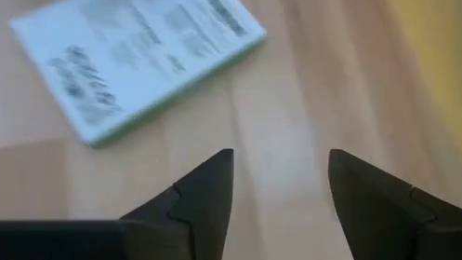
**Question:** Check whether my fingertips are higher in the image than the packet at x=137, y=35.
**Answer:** No

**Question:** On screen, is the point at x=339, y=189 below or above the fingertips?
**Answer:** Below

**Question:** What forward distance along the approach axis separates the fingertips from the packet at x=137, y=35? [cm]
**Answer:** 8.8 centimeters

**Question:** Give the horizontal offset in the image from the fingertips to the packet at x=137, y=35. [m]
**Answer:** Left by 0.081 meters

